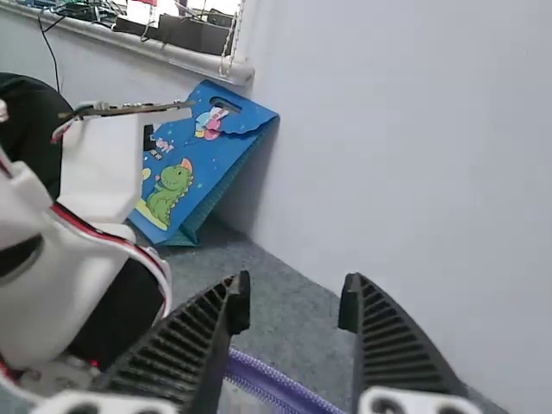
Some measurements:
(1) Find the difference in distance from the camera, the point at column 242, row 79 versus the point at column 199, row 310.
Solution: 527 mm farther.
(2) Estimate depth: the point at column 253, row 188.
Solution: Approximately 654 mm.
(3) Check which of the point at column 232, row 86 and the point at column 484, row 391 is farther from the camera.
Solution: The point at column 232, row 86 is farther.
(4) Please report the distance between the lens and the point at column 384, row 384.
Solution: About 79 mm from the camera.
